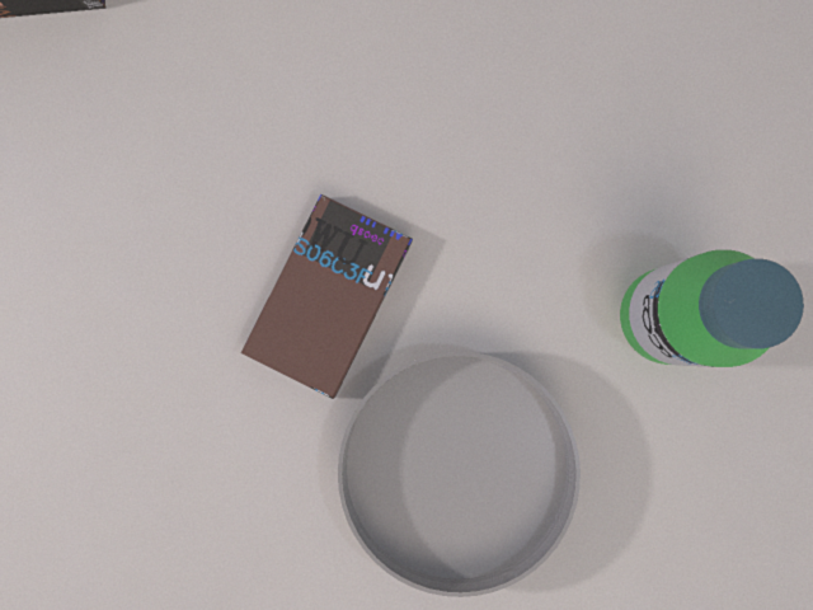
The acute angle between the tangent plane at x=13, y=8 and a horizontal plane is 90 deg.
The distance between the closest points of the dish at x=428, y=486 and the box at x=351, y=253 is 11 mm.
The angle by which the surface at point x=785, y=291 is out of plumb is 90 deg.
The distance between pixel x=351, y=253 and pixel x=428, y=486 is 106 mm.
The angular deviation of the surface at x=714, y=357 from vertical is 25 deg.
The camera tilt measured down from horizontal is 87 deg.
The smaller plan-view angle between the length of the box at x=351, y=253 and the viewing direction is 27 deg.
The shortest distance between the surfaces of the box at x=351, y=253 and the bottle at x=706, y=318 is 97 mm.
